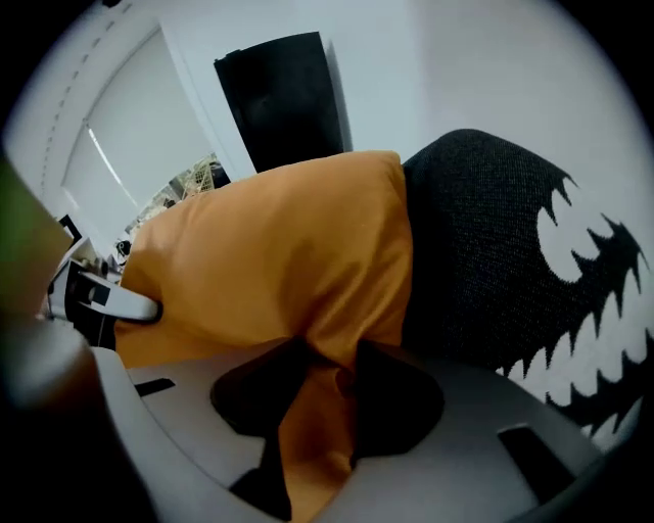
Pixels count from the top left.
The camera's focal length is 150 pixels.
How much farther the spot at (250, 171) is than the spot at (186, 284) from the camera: 120 cm.
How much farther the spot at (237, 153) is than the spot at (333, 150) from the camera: 58 cm.
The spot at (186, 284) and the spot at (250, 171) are 163 cm apart.
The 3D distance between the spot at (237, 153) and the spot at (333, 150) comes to 118 cm.
